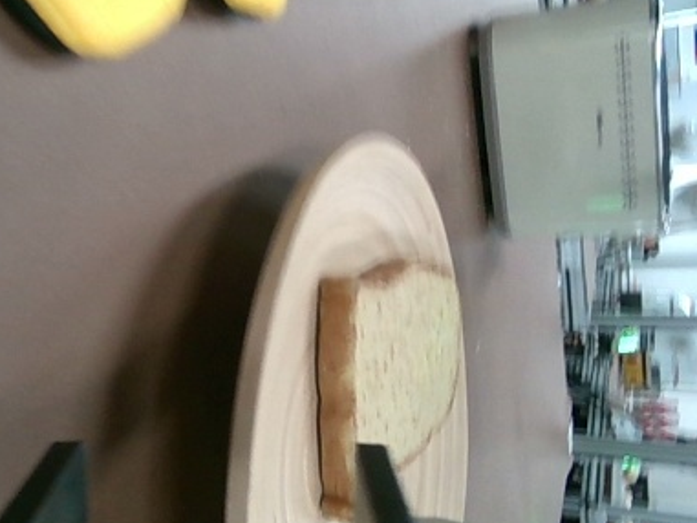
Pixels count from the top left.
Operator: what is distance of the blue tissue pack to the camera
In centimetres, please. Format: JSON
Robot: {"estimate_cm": null}
